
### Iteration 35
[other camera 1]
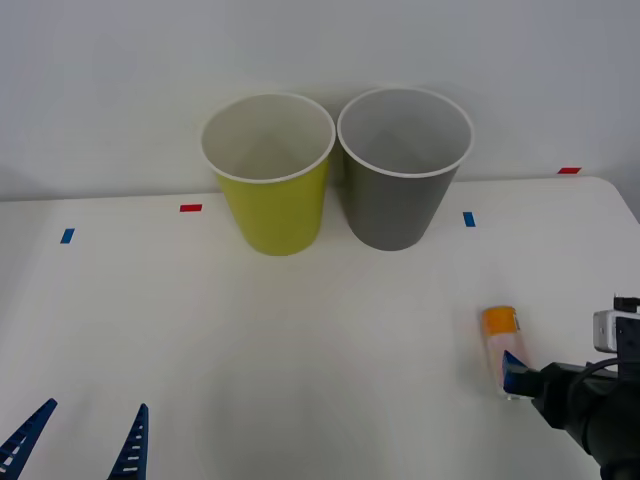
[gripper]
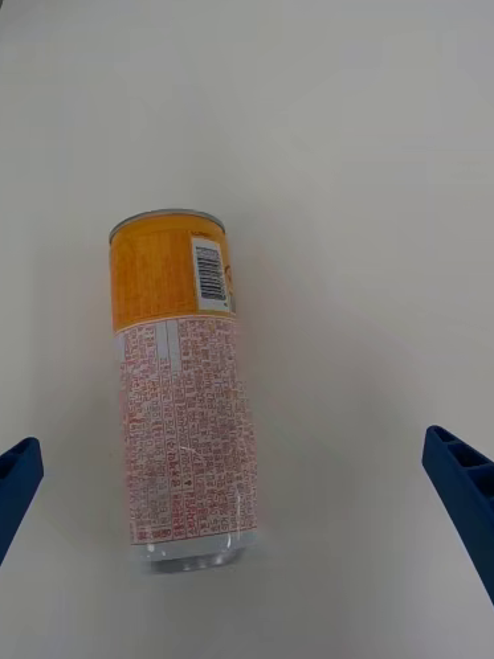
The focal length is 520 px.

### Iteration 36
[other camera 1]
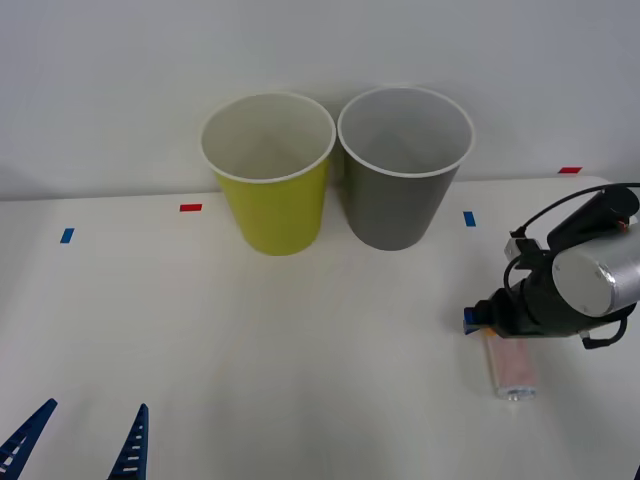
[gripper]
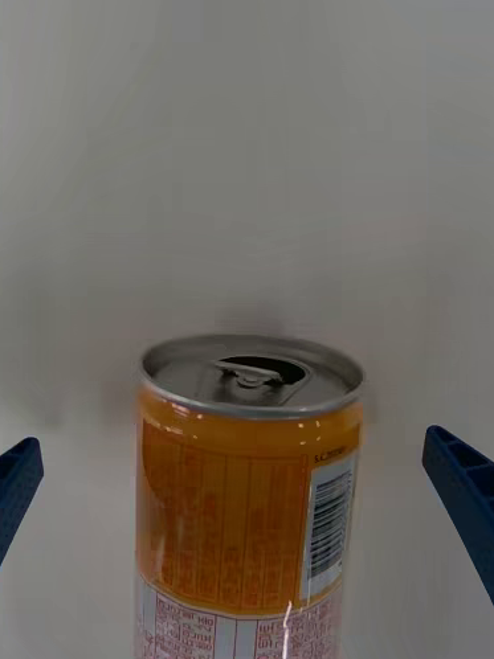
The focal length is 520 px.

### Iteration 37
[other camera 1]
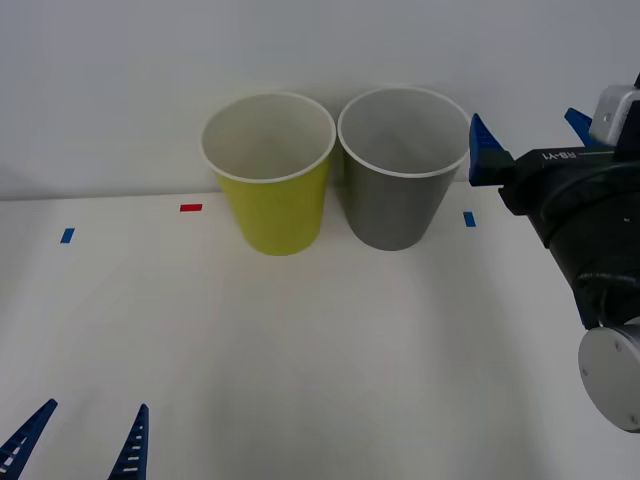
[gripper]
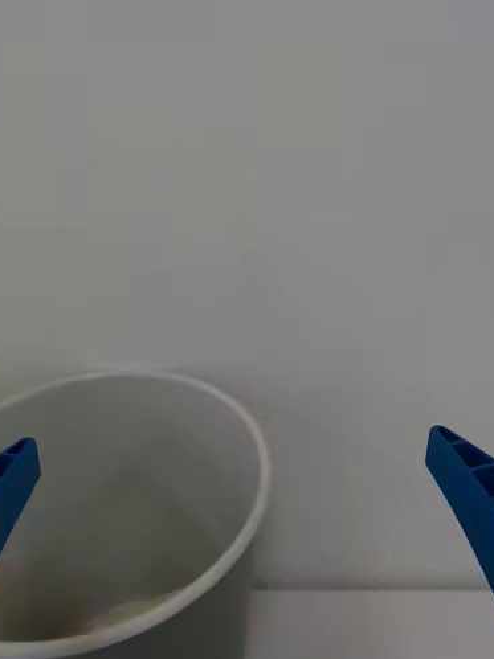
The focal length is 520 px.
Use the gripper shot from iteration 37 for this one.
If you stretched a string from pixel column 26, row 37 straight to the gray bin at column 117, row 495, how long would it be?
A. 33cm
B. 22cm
A
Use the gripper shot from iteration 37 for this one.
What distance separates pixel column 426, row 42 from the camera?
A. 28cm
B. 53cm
A
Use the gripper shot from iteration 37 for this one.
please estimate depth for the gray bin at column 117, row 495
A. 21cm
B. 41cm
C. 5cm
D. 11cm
B
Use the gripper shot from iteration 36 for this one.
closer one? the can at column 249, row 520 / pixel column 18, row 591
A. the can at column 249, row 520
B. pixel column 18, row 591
A
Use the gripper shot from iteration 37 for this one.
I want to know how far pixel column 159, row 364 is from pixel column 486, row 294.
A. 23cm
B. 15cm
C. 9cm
A
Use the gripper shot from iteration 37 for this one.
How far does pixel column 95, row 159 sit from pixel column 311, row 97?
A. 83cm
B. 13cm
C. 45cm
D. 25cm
B
